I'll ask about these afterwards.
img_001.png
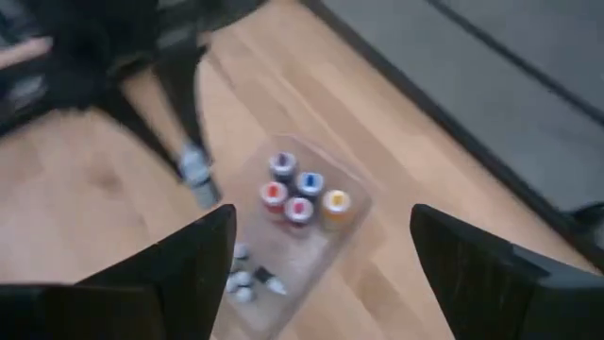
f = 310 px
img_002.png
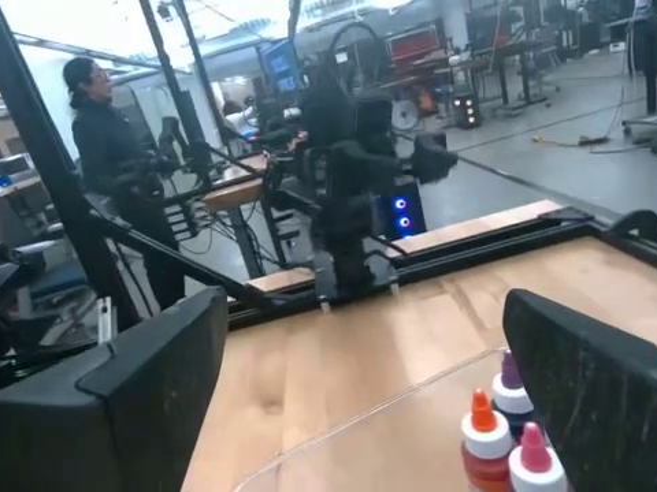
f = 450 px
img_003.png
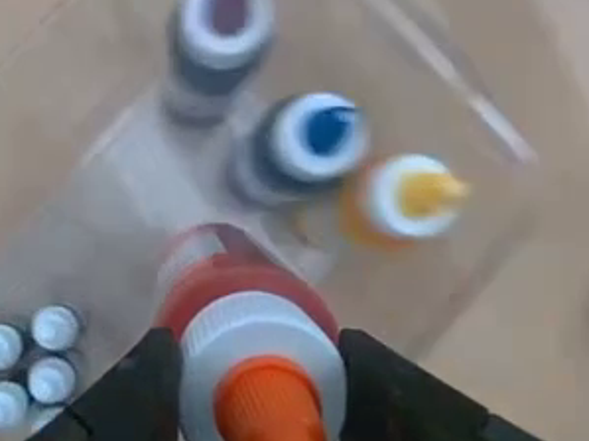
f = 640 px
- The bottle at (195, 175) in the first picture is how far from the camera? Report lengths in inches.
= 8.0
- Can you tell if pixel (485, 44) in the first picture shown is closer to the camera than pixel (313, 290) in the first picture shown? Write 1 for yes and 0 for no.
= 0
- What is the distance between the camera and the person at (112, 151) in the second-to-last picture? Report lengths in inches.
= 80.4
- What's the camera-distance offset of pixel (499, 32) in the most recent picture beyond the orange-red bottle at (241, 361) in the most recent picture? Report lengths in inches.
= 9.4
